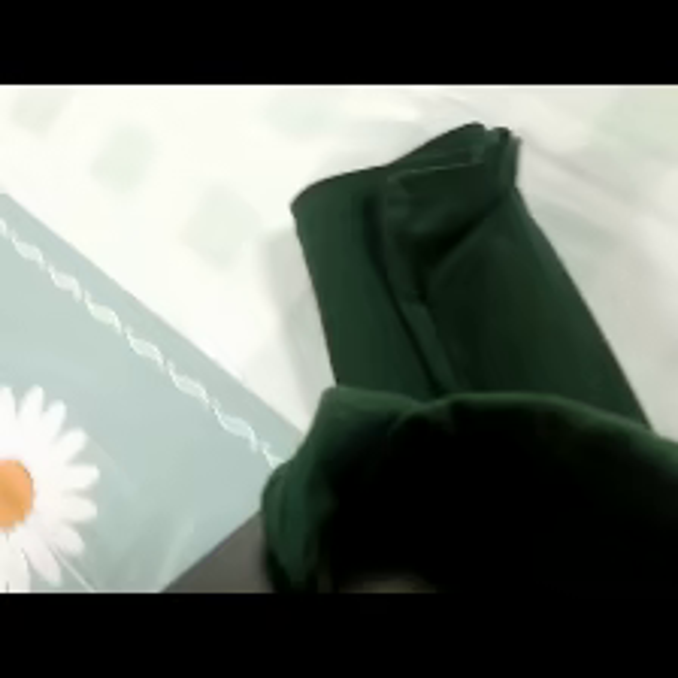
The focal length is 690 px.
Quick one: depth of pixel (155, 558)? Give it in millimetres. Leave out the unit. 367
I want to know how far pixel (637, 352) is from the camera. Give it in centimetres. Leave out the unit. 30.5
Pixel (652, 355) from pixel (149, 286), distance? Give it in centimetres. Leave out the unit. 26.5
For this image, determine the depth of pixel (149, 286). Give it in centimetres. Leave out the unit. 40.6
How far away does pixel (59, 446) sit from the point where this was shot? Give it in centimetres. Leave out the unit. 40.1
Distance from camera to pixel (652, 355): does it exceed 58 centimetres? No
